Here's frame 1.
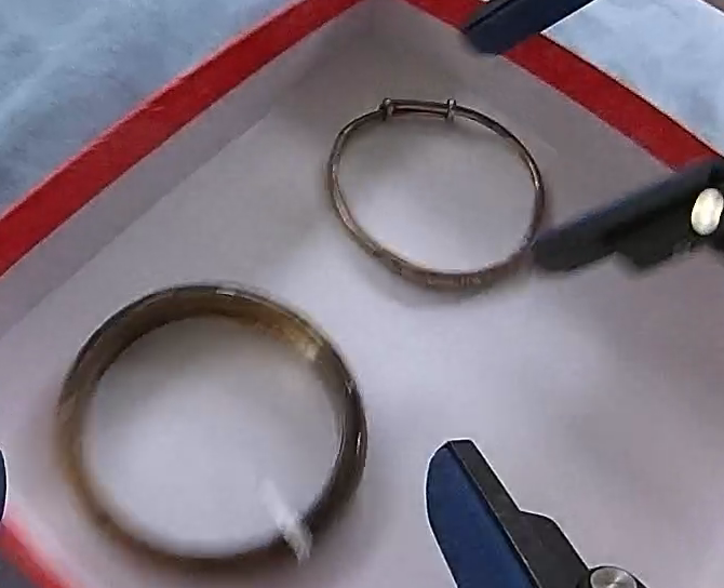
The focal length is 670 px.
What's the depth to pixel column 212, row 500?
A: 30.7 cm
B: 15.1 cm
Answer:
B
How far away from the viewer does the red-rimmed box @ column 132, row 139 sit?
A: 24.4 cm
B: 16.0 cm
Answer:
B
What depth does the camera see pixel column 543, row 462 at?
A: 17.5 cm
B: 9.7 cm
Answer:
A
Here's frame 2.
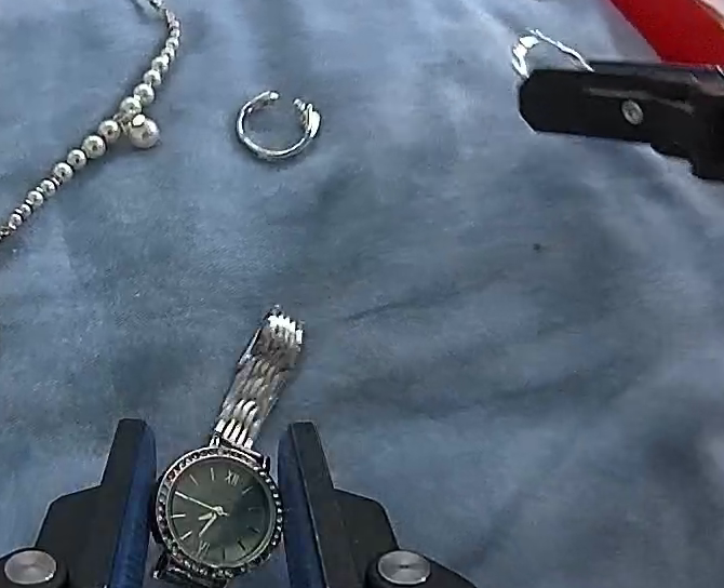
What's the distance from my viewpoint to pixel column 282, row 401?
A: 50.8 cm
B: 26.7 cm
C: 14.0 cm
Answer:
C
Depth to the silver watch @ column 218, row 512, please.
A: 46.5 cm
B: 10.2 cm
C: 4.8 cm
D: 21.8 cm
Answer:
B
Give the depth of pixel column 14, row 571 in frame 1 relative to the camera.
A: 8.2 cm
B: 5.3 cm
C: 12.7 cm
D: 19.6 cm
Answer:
C
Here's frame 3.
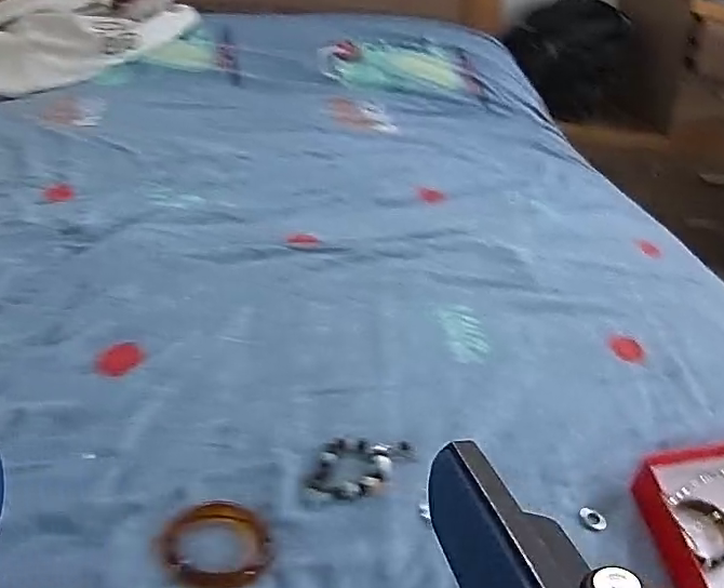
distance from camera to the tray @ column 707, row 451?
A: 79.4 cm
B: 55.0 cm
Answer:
B
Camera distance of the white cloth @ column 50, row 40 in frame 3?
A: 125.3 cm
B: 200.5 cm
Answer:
A
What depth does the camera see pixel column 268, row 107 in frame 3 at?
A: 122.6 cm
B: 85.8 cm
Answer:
A
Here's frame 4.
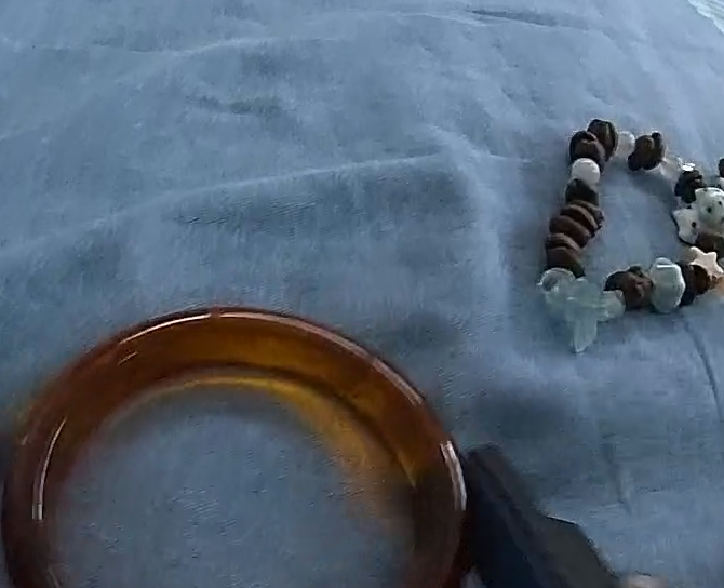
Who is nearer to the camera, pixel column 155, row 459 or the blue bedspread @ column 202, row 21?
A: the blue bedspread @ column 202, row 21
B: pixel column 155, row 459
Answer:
B
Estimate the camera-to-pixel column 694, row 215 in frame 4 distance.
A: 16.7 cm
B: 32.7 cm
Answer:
A
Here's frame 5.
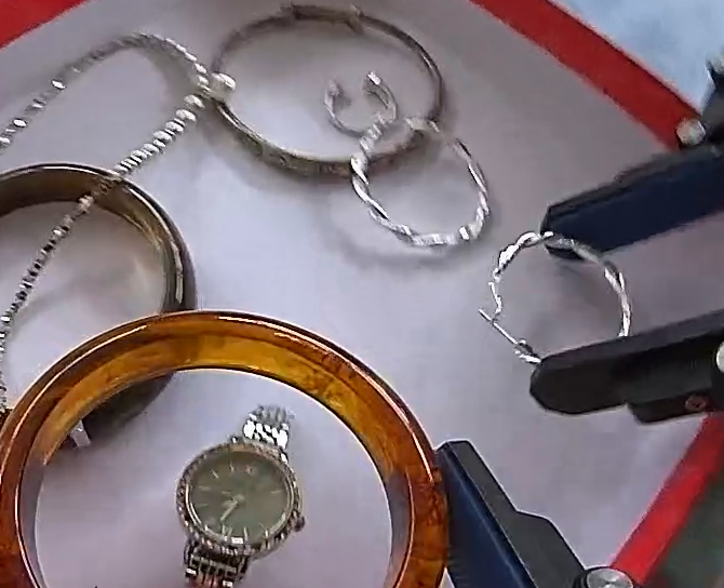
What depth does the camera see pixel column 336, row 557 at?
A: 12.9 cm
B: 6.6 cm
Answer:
A
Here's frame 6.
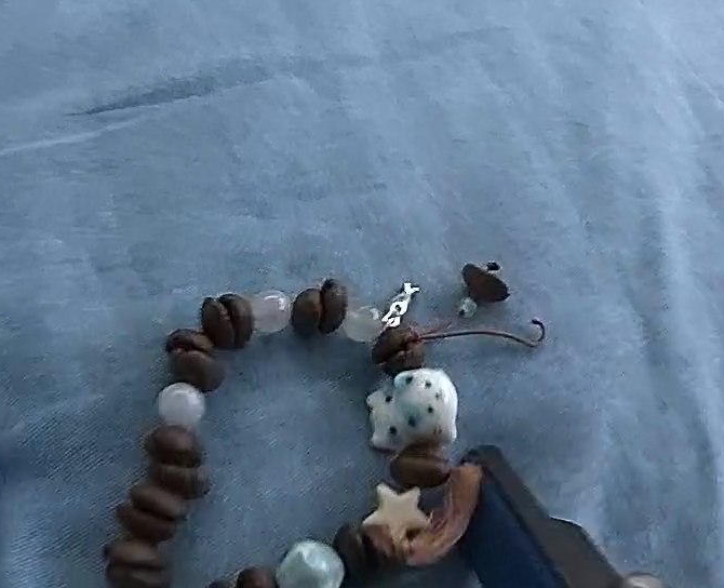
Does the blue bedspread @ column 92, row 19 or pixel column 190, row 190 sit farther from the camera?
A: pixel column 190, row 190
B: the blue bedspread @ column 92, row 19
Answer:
B
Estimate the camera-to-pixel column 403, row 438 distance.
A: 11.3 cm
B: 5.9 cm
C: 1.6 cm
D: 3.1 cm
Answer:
A
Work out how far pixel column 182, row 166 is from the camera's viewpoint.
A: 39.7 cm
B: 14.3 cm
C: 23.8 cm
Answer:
B
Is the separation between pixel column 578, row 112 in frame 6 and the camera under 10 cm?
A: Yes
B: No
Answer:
B
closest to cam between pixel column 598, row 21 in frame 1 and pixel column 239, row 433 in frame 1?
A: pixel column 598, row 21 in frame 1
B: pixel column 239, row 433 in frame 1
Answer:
B
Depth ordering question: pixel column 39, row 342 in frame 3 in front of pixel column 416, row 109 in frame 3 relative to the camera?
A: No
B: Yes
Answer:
B
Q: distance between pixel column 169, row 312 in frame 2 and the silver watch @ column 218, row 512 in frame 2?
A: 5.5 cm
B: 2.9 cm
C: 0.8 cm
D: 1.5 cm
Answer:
A
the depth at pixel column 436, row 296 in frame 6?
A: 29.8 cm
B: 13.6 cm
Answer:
B
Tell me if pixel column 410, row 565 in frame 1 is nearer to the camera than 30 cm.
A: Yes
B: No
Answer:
A
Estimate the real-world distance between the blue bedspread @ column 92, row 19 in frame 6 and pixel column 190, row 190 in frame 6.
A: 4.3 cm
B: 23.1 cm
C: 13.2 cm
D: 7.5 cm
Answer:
D
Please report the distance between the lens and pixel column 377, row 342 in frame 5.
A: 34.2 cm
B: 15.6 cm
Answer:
B
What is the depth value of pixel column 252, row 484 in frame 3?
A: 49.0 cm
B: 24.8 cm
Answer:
A
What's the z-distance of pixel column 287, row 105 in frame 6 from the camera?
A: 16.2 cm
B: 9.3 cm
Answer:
A
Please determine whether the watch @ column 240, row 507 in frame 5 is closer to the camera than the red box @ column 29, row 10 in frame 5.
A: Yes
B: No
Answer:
A
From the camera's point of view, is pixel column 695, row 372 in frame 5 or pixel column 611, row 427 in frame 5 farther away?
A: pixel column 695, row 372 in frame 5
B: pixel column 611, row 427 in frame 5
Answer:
B
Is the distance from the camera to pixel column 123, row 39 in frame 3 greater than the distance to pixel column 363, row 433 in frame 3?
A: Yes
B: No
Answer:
A
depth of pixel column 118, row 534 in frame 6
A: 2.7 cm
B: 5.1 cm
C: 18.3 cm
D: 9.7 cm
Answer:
D
